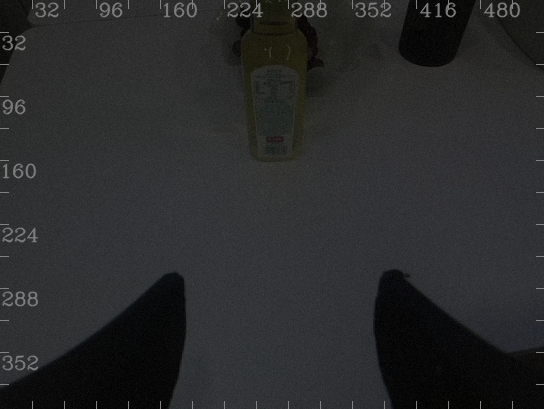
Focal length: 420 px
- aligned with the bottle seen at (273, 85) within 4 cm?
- yes
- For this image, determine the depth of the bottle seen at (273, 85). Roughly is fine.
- roughly 38 cm
